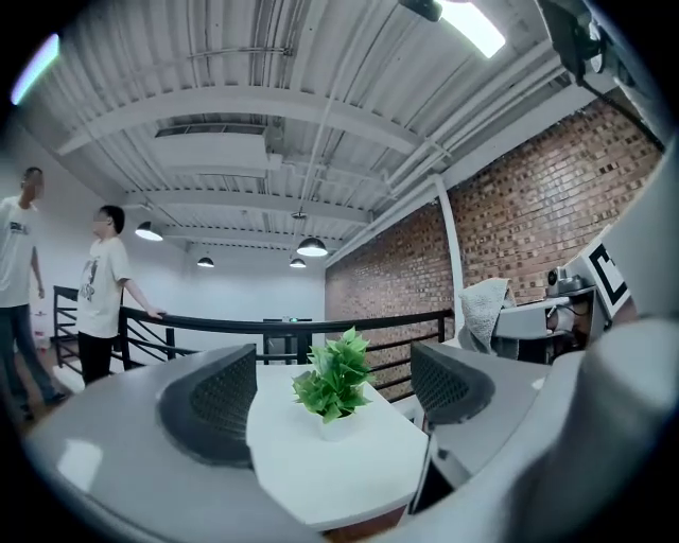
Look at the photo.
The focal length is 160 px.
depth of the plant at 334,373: 356 millimeters.
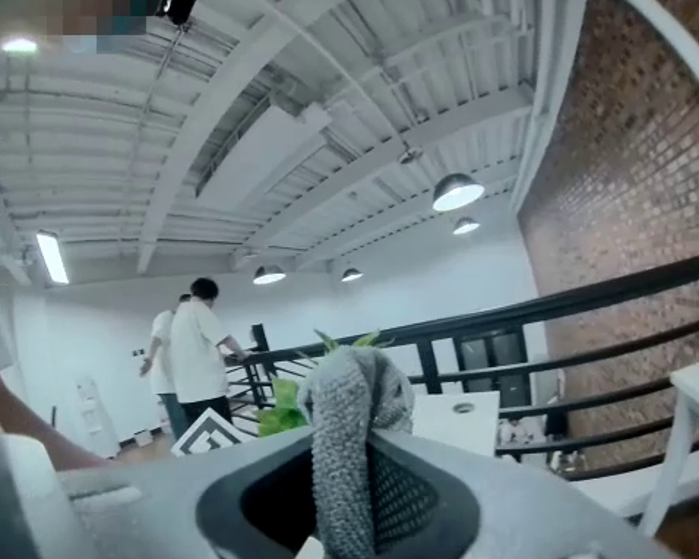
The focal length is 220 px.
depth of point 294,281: 5432 millimeters.
